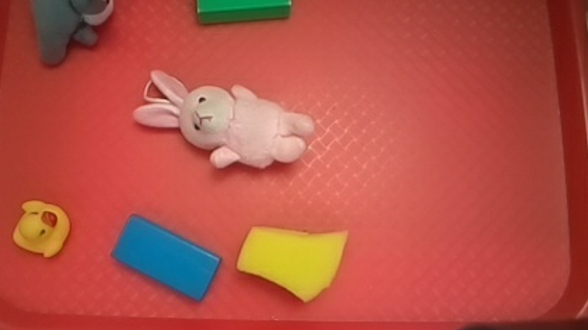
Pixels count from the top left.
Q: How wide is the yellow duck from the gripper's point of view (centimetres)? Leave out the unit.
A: 3.2
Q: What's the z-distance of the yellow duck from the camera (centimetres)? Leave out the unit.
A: 27.8
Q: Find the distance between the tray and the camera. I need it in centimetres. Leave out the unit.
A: 28.5
